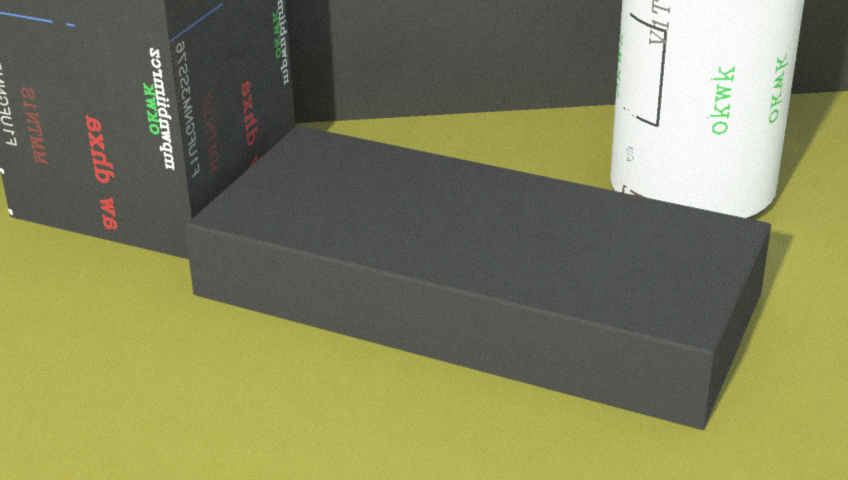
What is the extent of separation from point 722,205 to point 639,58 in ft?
0.17

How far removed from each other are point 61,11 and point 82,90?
0.02 metres

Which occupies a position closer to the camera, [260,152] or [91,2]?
[91,2]

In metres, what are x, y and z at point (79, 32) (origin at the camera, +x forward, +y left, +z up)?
(0.383, 0.098, 0.059)

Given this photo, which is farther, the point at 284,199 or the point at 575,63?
the point at 575,63

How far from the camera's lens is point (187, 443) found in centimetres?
34.2

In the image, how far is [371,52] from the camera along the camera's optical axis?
47.6 centimetres

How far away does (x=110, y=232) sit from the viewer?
0.42 metres

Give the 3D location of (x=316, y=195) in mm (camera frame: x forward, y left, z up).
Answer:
(395, 31, 13)

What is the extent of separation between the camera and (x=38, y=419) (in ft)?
1.15

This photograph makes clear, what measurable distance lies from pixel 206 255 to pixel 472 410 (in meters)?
0.09

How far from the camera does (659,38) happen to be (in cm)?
39.1

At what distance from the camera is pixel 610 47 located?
19.05 inches

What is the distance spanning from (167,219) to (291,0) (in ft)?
0.33

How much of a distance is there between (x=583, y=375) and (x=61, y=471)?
134mm

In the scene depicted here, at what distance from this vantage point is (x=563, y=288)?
35.3cm

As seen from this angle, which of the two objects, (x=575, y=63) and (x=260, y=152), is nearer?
(x=260, y=152)

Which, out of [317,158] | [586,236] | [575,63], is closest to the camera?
[586,236]

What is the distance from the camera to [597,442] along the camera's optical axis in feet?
1.12

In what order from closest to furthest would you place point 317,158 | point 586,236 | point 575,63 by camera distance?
point 586,236 → point 317,158 → point 575,63

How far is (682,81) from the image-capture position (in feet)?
1.29

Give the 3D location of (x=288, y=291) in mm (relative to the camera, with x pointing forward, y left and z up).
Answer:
(379, 38, -14)

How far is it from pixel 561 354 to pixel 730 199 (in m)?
0.10
